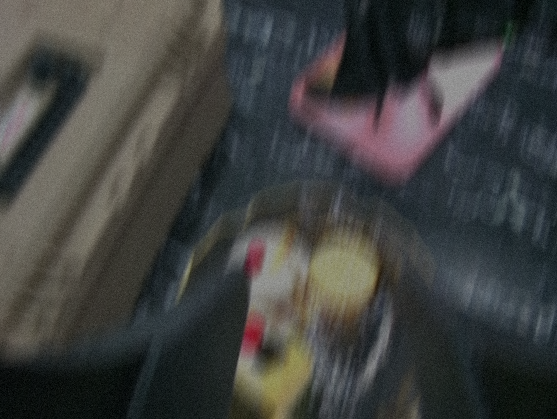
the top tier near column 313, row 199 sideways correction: left by 0.8 centimeters
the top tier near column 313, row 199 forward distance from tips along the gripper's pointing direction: 11.6 centimeters
